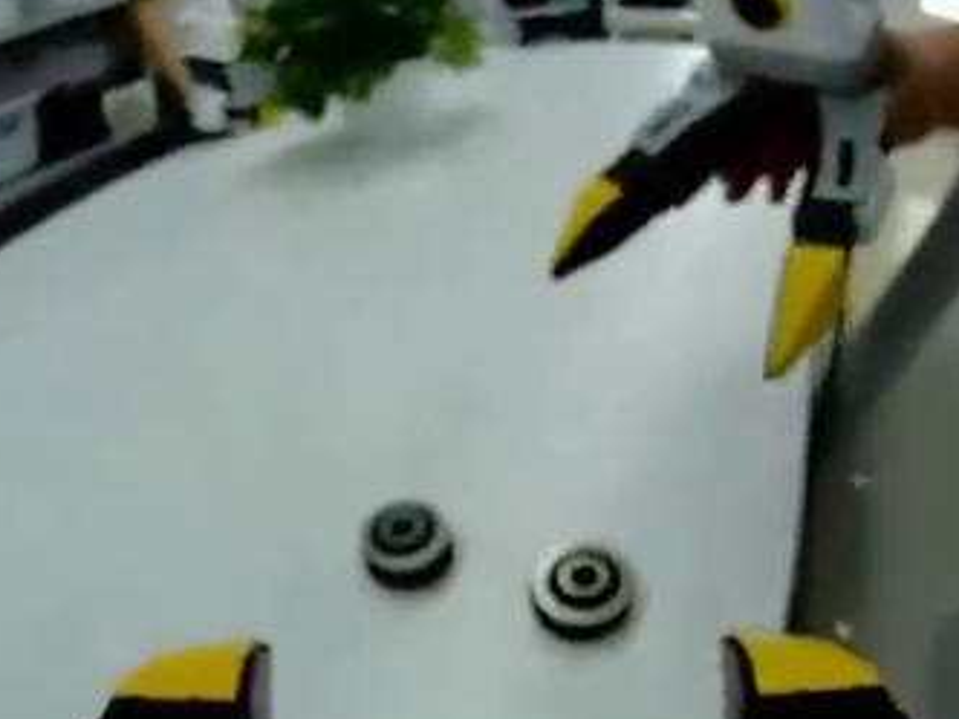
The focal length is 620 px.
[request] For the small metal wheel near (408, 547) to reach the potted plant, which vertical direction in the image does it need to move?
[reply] up
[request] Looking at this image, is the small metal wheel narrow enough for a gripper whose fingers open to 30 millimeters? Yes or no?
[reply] No.
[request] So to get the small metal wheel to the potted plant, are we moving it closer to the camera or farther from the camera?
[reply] farther
